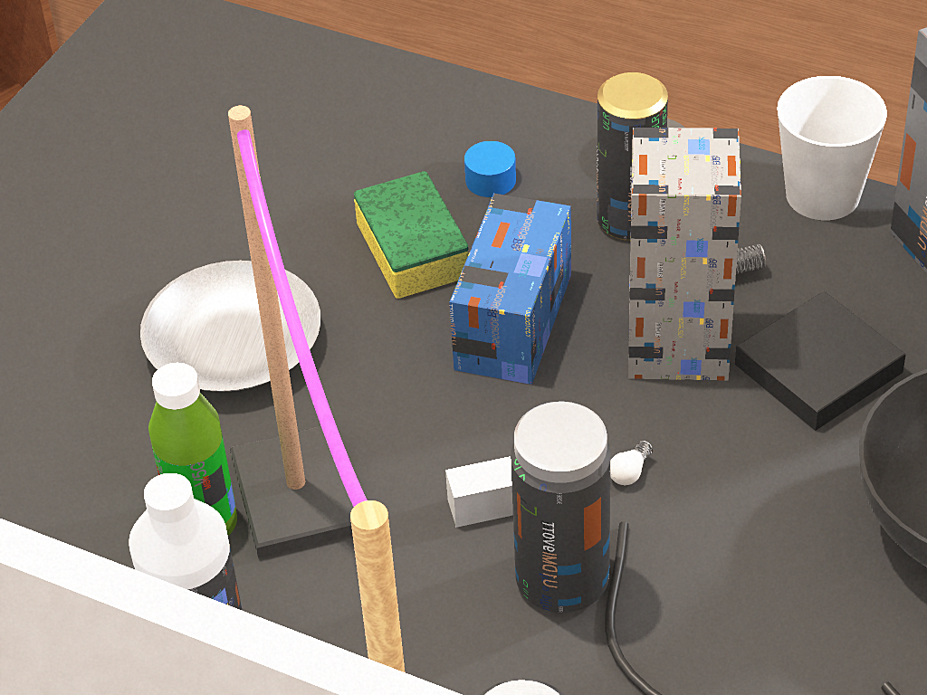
### What's the depth of the cylinder at (490, 168) in this frame? No need to be exact.
1.7 m

### The box at (511, 288) is how far from the camera? No need to be exact.
1.6 m

### What's the distance to the block at (480, 491) from the camera position? No need to be exact.
1.5 m

### Could you estimate how far point (679, 216) is from the camera? No need to be exact.
1.5 m

### Point (276, 324) or the can at (615, 143): which one is nearer the camera?
Point (276, 324)

### Depth estimate for point (583, 622), please. No need to be exact.
1.5 m

### Camera distance of point (367, 244)? No need to be exact.
1.7 m

### how far is it the cylinder at (490, 168) to the box at (511, 288)
No need to be exact.
0.2 m

